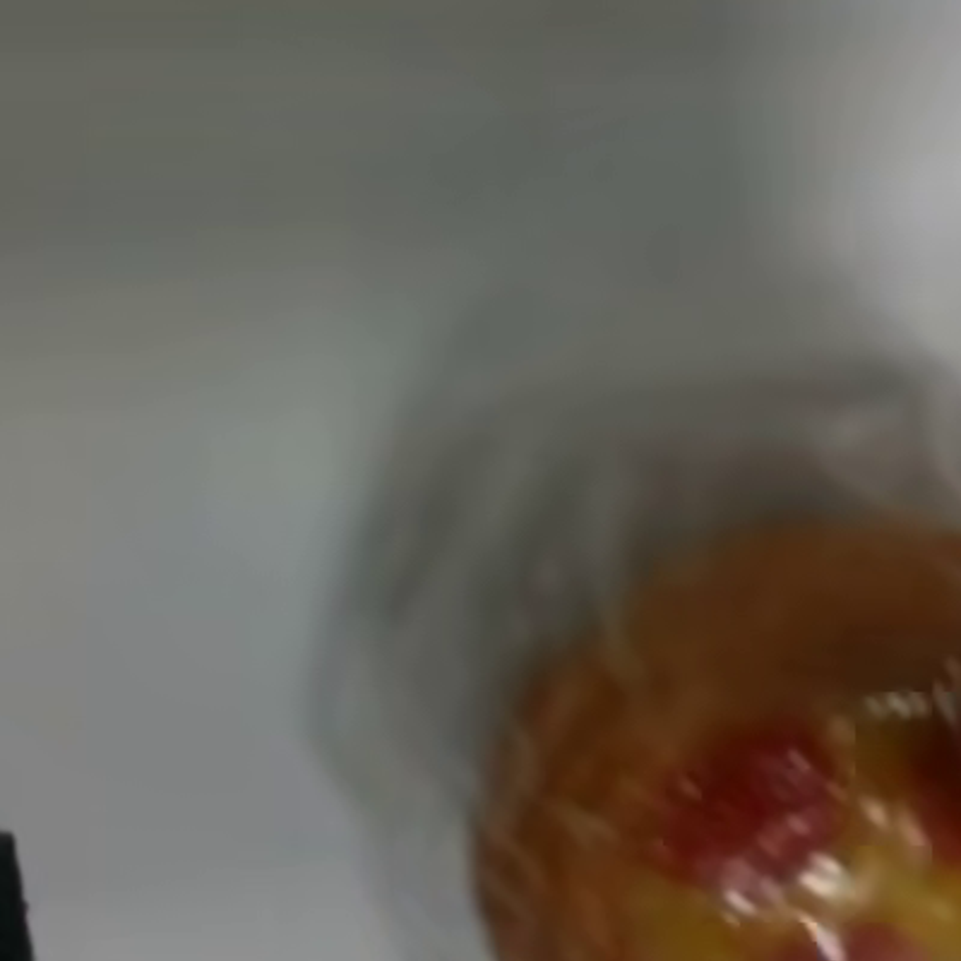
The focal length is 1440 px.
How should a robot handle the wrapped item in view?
Grip it gently, since it looks like soft baked food that could be squashed, and allow for the loose, slippery plastic.
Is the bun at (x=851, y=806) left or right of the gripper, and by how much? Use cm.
right by 2.3 centimetres
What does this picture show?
A blurry close-up shows a round, brown baked item with red and yellow topping in clear plastic wrapping, against a plain greyish-white background.
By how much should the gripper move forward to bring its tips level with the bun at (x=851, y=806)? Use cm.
around 1.4 centimetres
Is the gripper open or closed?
It can't be told from this photo, as at most a dark sliver of the gripper shows at the edge.
